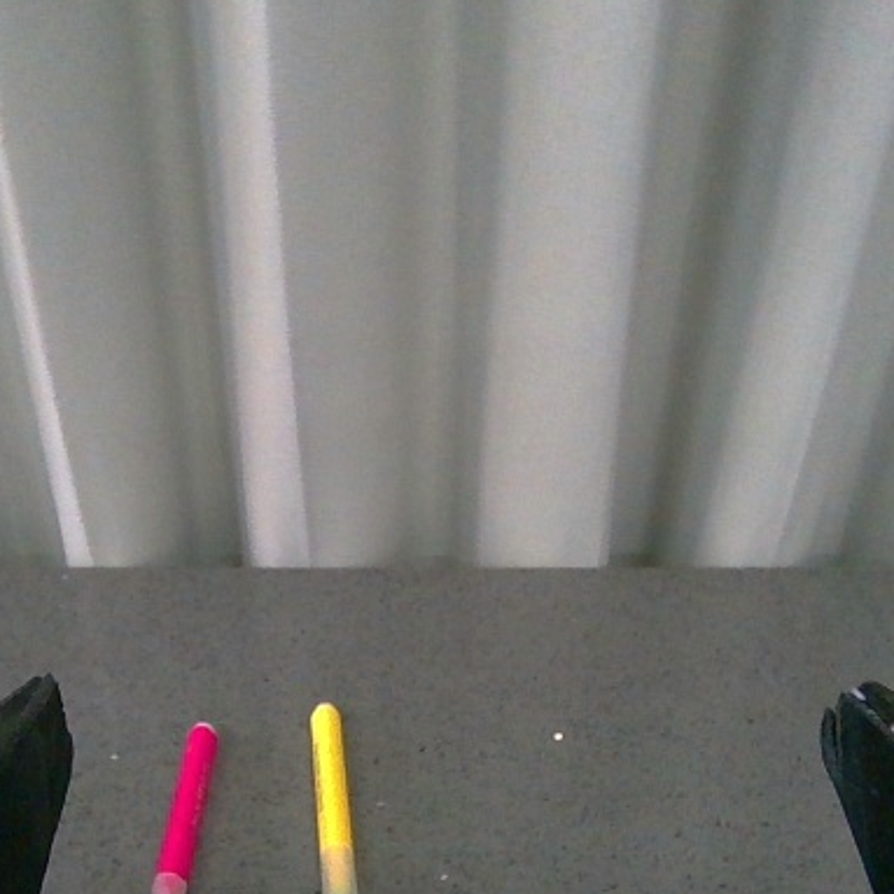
To point right at the pink pen at (178,850), I need to shift 9.2 cm to the left and 28.5 cm down.
Along where the gripper points, the separation between its tips and the pink pen at (178,850) is 21.5 cm.
